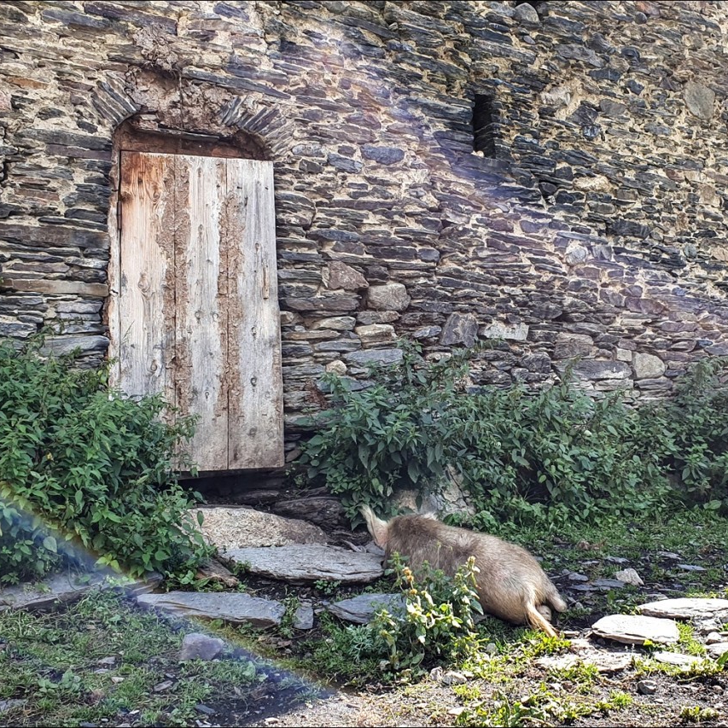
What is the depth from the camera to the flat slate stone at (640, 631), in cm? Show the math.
Edge pixels: (591, 628), (678, 628)
Real size across the view ≈ 38.3 cm
Apparent size = 678 - 591 = 87 px
Focal length ≈ 760 px
Depth = focal length * real size / apparent size = 760 * 38.3 / 87 = 334.6 cm
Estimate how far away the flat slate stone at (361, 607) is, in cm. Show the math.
Edge pixels: (334, 615), (401, 596)
Real size across the view ≈ 31.6 cm
Apparent size = sqrt((401 - 334)^2 + (615 - 596)^2) = 70 px
Depth = focal length * real size / apparent size = 760 * 31.6 / 70 = 343.1 cm
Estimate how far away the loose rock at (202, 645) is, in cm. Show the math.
Edge pixels: (181, 647), (225, 647)
Real size across the view ≈ 17.3 cm
Apparent size = 225 - 181 = 44 px
Depth = focal length * real size / apparent size = 760 * 17.3 / 44 = 298.8 cm
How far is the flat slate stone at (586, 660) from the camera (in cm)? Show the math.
Edge pixels: (534, 662), (634, 662)
Real size across the view ≈ 40.0 cm
Apparent size = 634 - 534 = 100 px
Depth = focal length * real size / apparent size = 760 * 40.0 / 100 = 304.0 cm
